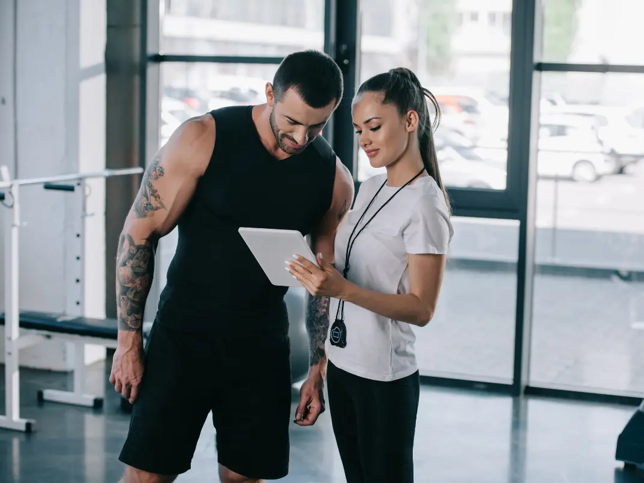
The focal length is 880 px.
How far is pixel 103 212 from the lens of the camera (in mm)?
4768

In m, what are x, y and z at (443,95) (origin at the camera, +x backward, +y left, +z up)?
(-4.51, -0.63, 0.75)

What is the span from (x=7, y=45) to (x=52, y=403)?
184cm

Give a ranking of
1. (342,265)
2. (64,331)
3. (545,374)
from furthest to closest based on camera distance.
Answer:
(545,374) > (64,331) > (342,265)

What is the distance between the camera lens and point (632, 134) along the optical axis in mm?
4260

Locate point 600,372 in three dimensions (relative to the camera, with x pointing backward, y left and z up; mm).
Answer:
(-4461, -1423, -671)

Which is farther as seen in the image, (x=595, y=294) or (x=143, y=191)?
(x=595, y=294)

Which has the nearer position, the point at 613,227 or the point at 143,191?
the point at 143,191

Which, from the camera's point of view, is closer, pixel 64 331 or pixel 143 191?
pixel 143 191

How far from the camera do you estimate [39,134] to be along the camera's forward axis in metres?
4.55

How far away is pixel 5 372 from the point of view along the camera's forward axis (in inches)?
158

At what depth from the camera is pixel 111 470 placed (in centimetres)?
333

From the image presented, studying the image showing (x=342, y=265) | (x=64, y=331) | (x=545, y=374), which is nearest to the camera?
(x=342, y=265)

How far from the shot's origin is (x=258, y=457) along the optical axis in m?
2.20

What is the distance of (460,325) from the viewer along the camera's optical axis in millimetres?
4691

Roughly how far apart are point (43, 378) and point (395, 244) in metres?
3.14

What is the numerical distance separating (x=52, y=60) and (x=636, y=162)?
2982mm

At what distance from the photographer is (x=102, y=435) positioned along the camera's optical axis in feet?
12.2

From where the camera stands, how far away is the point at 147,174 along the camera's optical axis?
2.07m

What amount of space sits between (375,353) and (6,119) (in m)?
3.28

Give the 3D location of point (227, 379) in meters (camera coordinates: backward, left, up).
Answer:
(-2.16, 0.23, -0.34)

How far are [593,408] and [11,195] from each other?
2.89m

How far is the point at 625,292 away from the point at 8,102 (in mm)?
3310
